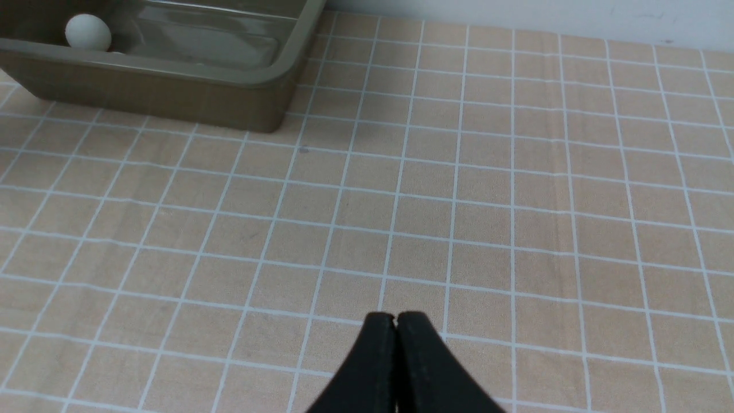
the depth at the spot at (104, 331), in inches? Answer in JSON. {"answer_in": 14.5}
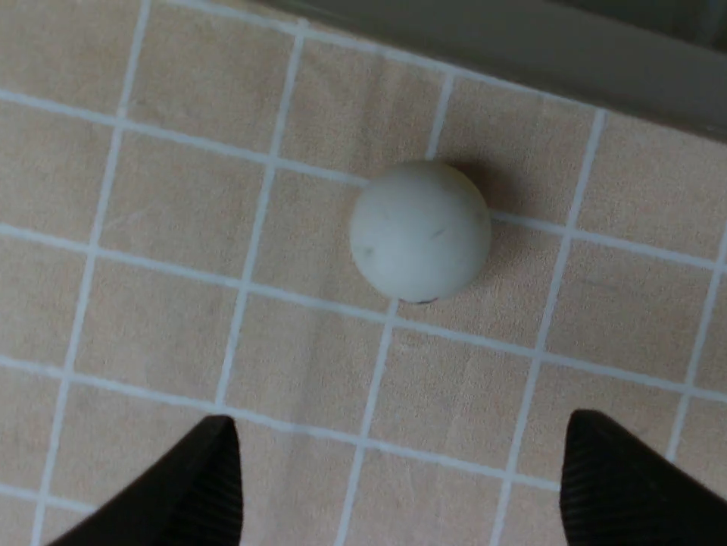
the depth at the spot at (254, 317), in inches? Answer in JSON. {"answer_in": 8.6}
